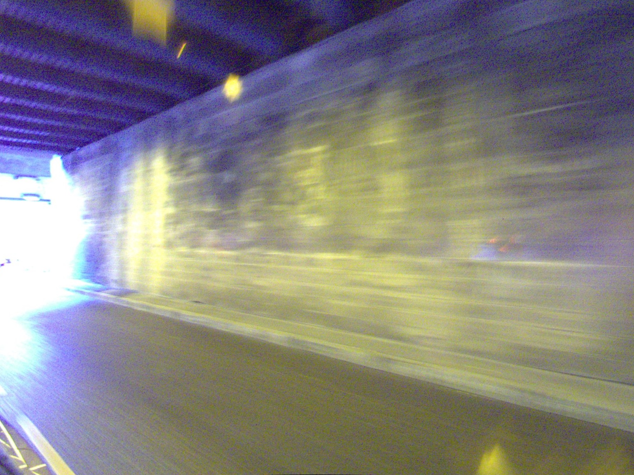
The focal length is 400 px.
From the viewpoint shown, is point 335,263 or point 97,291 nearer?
point 335,263

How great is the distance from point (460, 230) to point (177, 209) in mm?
6446

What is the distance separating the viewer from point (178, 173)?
8902 millimetres

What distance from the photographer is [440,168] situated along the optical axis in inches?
184

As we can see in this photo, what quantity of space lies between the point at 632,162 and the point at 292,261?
437 centimetres

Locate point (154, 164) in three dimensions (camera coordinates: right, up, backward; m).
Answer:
(-3.96, 1.73, -9.68)

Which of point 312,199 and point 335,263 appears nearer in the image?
point 335,263

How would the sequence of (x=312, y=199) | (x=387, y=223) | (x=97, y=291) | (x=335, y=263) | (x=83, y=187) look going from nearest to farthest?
(x=387, y=223)
(x=335, y=263)
(x=312, y=199)
(x=97, y=291)
(x=83, y=187)

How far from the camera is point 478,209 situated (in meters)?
4.38

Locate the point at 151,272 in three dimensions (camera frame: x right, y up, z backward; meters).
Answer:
(-3.97, -0.82, -9.55)

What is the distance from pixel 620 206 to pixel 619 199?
70mm

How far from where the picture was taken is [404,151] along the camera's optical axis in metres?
5.03

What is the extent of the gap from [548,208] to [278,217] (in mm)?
3966

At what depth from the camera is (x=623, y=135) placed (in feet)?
11.6

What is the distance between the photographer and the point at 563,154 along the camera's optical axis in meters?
3.81

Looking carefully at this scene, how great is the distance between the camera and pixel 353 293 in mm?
5465

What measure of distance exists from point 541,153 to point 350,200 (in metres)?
2.44

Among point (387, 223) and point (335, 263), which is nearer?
point (387, 223)

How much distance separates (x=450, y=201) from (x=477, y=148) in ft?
2.13

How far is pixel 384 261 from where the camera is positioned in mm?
5196

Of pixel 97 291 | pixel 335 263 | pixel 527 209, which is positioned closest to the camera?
pixel 527 209

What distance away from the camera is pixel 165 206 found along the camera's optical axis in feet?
30.1

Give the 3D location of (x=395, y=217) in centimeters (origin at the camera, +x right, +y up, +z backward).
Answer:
(101, 24, -509)
